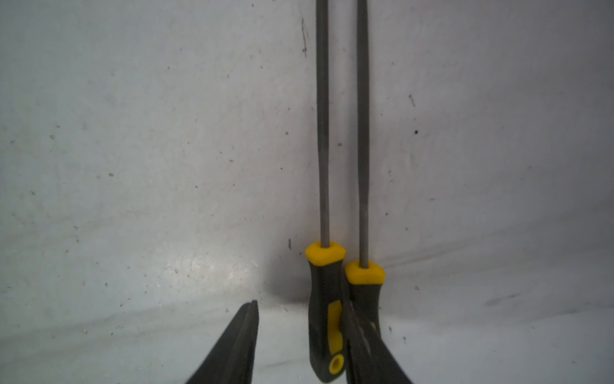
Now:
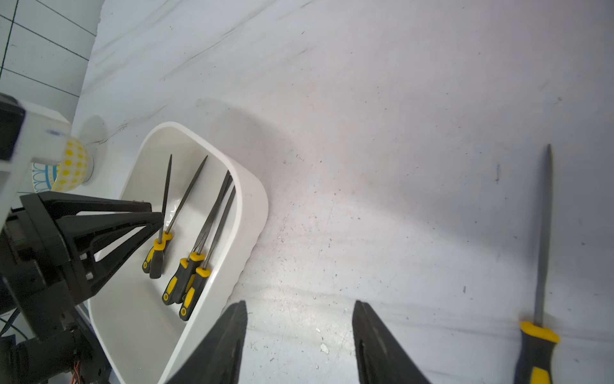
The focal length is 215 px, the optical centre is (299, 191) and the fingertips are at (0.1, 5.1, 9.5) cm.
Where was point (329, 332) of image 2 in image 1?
[127, 372]
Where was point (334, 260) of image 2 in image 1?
[95, 261]
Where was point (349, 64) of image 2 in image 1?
out of view
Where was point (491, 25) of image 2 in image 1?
out of view
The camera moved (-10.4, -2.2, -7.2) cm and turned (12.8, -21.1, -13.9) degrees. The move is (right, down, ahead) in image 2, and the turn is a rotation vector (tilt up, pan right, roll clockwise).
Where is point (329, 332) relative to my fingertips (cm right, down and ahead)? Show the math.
Same point in image 1: (127, 372)
Lens distortion: small
Without the rotation = (127, 372) rotated by (-12.8, 21.1, 13.9) degrees = (173, 372)
Disparity in x = 173 - 329 = -156 px
Pixels from centre = 173 - 299 = -126 px
Depth = (focal length * move right - pixels from centre * move ahead) / disparity = (215 * (-10.4) - (-126) * (-7.2)) / (-156) = (-2236 - 907.2) / (-156) = -3143.2 / (-156) = 20.1 cm
Right of the camera: about 2.8 cm
Down from the camera: about 12.2 cm
Offset = (right, down, depth) - fingertips = (2.8, 12.2, 20.1) - (0.1, 5.1, 9.5) = (2.7, 7.1, 10.6) cm
Would the fingertips close on that exact spot? no
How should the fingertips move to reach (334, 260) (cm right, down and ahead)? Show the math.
Same point in image 1: (95, 261)
Lens distortion: small
Without the rotation = (95, 261) rotated by (-12.8, 21.1, 13.9) degrees = (189, 259)
Disparity in x = 189 - 334 = -145 px
Pixels from centre = 189 - 299 = -110 px
Depth = (focal length * move right - pixels from centre * move ahead) / disparity = (215 * (-10.4) - (-110) * (-7.2)) / (-145) = (-2236 - 792) / (-145) = -3028 / (-145) = 20.9 cm
Right of the camera: about 3.4 cm
Down from the camera: about 6.2 cm
Offset = (right, down, depth) - fingertips = (3.4, 6.2, 20.9) - (0.1, 5.1, 9.5) = (3.3, 1.1, 11.4) cm
Would the fingertips close on that exact spot? no
